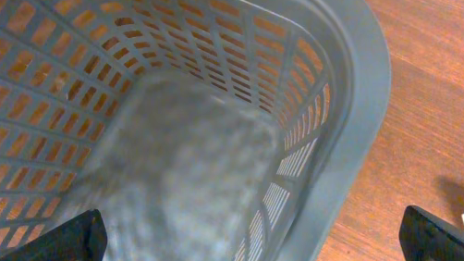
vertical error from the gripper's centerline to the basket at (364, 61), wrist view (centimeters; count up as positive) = +3
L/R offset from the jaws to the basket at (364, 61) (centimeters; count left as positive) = -5
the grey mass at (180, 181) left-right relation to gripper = left
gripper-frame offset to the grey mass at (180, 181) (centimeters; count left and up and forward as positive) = [+10, -17, +24]
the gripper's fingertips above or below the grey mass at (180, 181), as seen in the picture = below
